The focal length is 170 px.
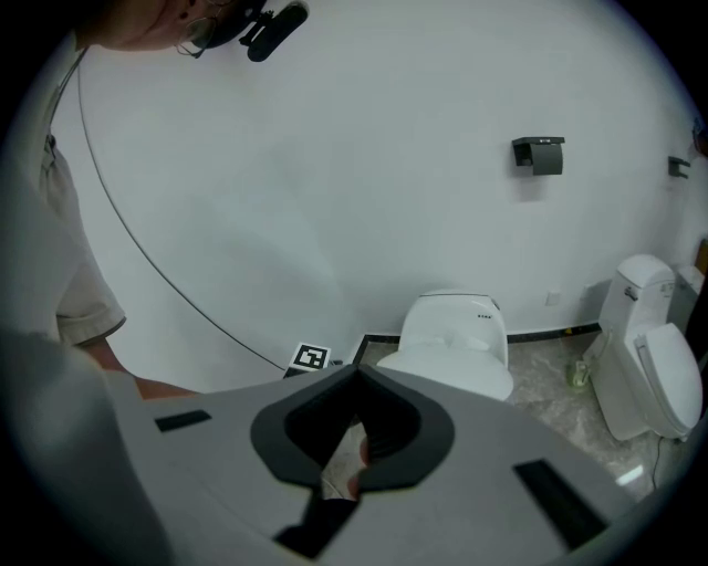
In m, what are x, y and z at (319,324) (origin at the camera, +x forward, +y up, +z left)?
(0.894, -0.222, 0.205)

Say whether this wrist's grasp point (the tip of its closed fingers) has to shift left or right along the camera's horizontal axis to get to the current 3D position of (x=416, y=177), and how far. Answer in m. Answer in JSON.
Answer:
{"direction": "right", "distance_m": 0.248}

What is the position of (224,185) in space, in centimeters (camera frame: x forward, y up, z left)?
(49.2, 38.6, 51.5)

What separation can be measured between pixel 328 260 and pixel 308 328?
0.426m

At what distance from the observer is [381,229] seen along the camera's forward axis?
77.2cm

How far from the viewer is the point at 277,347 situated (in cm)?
65.7

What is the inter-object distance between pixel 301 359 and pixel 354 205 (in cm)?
70.8

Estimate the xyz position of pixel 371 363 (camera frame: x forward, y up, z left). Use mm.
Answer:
(1154, -579, -108)

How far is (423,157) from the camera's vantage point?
1.733 ft

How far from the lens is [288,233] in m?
0.758

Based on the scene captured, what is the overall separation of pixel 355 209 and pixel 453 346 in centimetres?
73.4

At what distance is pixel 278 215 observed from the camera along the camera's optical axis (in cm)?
71.1

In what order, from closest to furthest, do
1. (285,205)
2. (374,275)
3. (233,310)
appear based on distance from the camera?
(233,310) → (285,205) → (374,275)

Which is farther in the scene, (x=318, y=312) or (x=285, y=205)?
(x=318, y=312)

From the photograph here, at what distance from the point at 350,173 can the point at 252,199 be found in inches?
17.35

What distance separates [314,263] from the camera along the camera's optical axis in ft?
2.963

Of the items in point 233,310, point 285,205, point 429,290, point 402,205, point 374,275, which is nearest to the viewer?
point 233,310

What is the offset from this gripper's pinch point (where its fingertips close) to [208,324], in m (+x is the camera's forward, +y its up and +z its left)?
(0.336, -0.081, 0.486)

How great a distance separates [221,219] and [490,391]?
1.079 m

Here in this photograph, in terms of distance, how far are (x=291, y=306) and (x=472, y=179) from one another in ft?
3.072

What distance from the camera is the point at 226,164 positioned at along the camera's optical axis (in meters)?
0.488

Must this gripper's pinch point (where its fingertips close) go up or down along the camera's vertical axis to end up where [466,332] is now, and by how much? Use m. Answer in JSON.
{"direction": "down", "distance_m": 0.124}

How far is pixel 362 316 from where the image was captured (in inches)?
46.79

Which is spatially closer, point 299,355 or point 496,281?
point 299,355

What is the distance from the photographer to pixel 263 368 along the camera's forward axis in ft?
1.934

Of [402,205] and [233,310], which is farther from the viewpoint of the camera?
[402,205]

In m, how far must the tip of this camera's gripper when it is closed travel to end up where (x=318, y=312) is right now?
0.817
